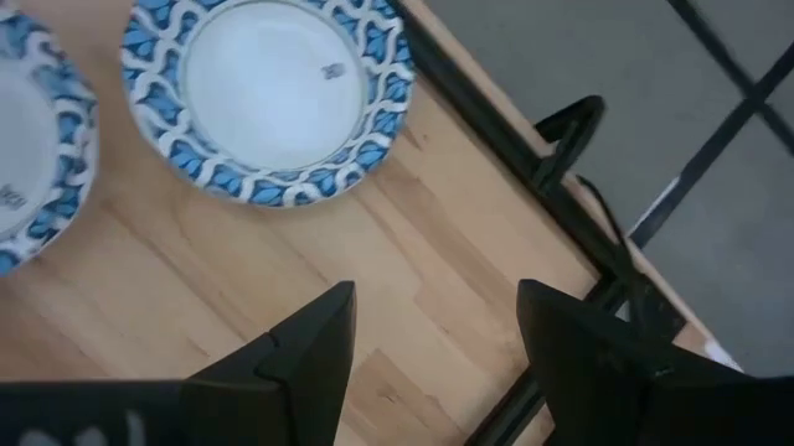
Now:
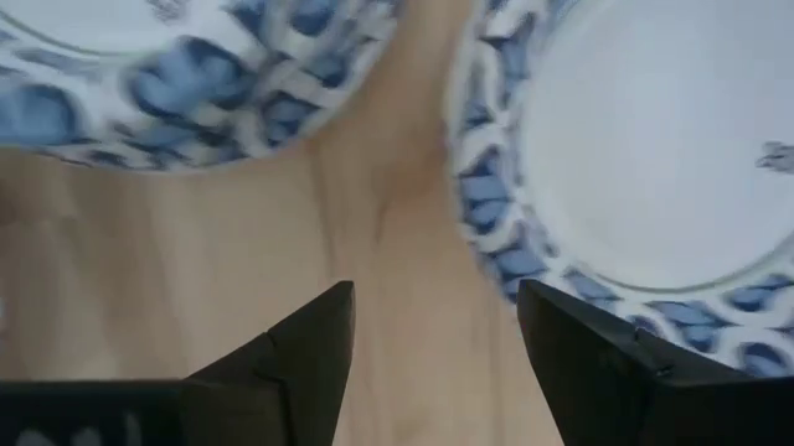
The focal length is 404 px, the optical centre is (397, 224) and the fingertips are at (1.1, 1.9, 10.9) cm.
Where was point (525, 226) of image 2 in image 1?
[222, 164]
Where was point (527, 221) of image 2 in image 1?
[227, 164]
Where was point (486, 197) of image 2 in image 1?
[187, 160]
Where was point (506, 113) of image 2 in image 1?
[178, 126]
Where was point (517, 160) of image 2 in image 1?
[206, 144]
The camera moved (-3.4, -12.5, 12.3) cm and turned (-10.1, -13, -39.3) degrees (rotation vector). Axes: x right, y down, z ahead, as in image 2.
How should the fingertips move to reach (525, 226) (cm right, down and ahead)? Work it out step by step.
Match in image 1: (222, 164)
Lens distortion: small
With the camera's turn undone = (222, 164) rotated by (10.1, 13, 39.3) degrees = (409, 29)
Parallax in y = 29 - 226 = -197 px
Pixels from centre = 29 - 224 = -195 px
Depth = (focal length × move down - pixels from centre × move ahead) / parallax = (404 × (-12.5) - (-195) × 12.3) / (-197) = (-5050 - (-2398.5)) / (-197) = -2651.5 / (-197) = 13.5 cm
Right of the camera = (x - centre x) × depth / focal length = (525 - 397) × 13.5 / 404 = 4.3 cm
Down from the camera = (y - centre y) × depth / focal length = (226 - 224) × 13.5 / 404 = 0.1 cm
From the fingertips = (right, down, depth) - fingertips = (4.3, 0.1, 13.5) - (1.1, 1.9, 10.9) = (3.2, -1.8, 2.6) cm
Between the fingers? no
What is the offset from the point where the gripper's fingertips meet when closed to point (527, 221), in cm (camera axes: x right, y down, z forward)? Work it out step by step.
Match in image 1: (227, 164)
Lens distortion: small
With the camera's turn undone = (227, 164) rotated by (10.1, 13, 39.3) degrees = (413, 32)
Parallax in y = 32 - 221 = -189 px
Pixels from centre = 32 - 224 = -192 px
Depth = (focal length × move down - pixels from centre × move ahead) / parallax = (404 × (-12.5) - (-192) × 12.3) / (-189) = (-5050 - (-2361.6)) / (-189) = -2688.4 / (-189) = 14.2 cm
Right of the camera = (x - centre x) × depth / focal length = (527 - 397) × 14.2 / 404 = 4.6 cm
Down from the camera = (y - centre y) × depth / focal length = (221 - 224) × 14.2 / 404 = -0.1 cm
From the fingertips = (right, down, depth) - fingertips = (4.6, -0.1, 14.2) - (1.1, 1.9, 10.9) = (3.5, -2.0, 3.3) cm
Between the fingers? no
